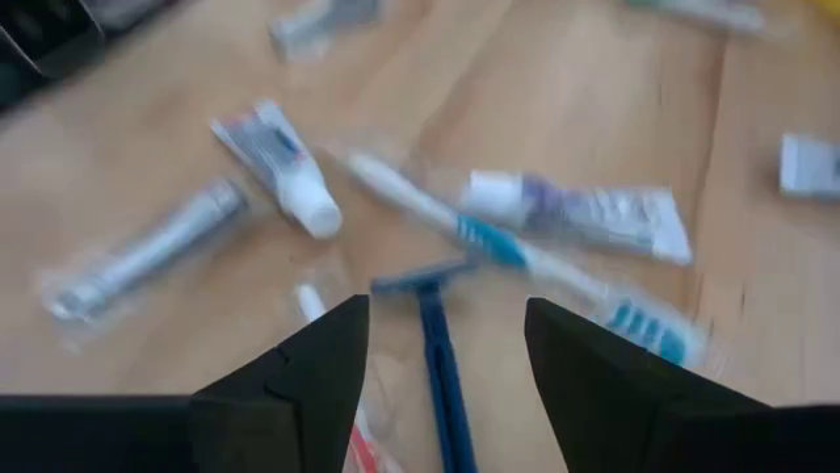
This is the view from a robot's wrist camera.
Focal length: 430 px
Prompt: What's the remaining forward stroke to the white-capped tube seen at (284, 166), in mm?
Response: 80 millimeters more.

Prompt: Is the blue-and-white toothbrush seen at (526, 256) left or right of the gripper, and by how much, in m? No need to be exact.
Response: Around 0.03 meters right.

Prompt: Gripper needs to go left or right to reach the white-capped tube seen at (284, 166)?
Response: Easy: left.

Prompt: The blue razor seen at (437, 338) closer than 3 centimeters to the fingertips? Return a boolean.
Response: False

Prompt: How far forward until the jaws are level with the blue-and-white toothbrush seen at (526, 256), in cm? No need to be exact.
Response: 6 centimeters or so.

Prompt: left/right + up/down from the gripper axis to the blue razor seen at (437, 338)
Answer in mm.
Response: Move the gripper 3 millimeters left and 34 millimeters down.

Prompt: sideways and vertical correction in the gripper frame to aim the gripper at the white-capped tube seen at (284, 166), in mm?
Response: Move 66 millimeters left and 21 millimeters up.

